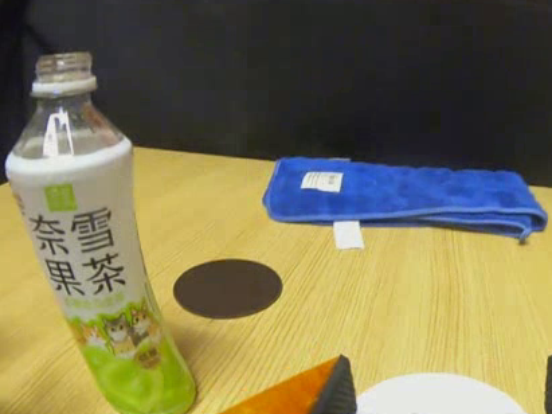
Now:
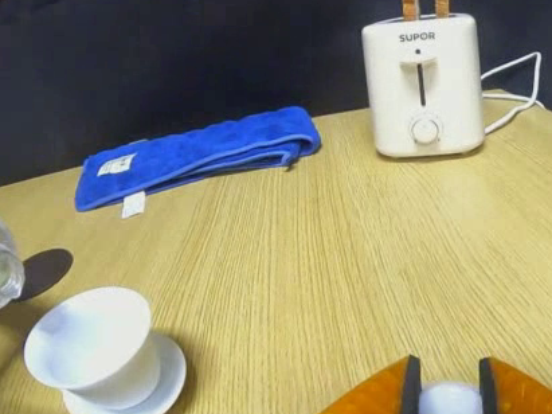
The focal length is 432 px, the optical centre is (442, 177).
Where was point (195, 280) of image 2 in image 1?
[464, 354]
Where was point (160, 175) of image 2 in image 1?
[381, 211]
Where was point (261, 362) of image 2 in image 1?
out of view
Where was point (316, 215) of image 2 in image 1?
out of view
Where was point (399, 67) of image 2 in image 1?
out of view
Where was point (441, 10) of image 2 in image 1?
out of view
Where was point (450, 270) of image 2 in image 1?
out of view
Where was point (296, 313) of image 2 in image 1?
out of view
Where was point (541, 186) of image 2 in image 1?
out of view
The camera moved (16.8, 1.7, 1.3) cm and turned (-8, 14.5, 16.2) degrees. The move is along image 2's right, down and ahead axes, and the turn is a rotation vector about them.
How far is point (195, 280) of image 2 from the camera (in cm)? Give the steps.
Match in image 1: (464, 354)
Lens distortion: too large to triangulate
Depth ≈ 29.0 cm
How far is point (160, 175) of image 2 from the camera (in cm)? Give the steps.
Match in image 1: (381, 211)
Lens distortion: too large to triangulate
Depth ≈ 47.8 cm
